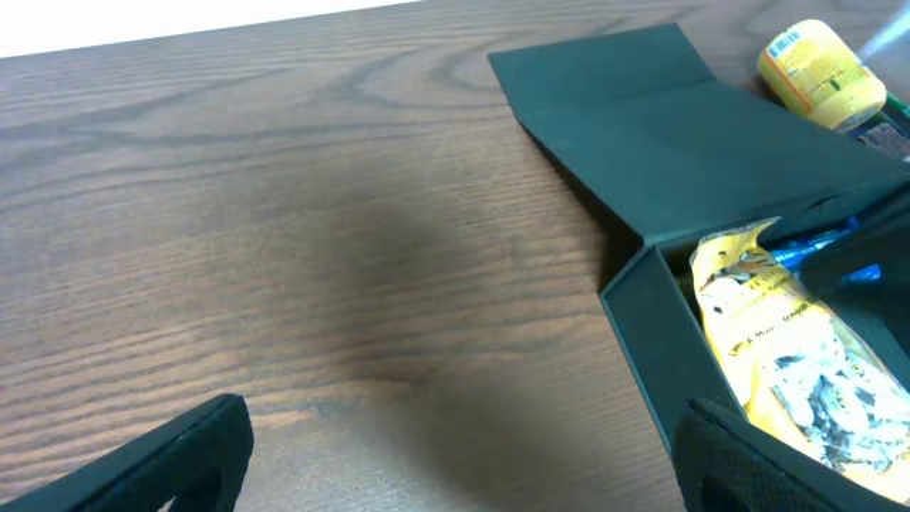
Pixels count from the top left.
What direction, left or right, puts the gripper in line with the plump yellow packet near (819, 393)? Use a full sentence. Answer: Relative to the gripper, the plump yellow packet near (819, 393) is on the right.
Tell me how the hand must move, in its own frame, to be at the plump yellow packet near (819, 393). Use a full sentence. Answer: Measured from the fingertips in the gripper's frame, the plump yellow packet near (819, 393) lies 187 mm to the right, 94 mm down and 110 mm forward.
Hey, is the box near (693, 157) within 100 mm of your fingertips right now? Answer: Nope.
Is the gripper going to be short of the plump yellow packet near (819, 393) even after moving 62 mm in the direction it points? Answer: Yep.
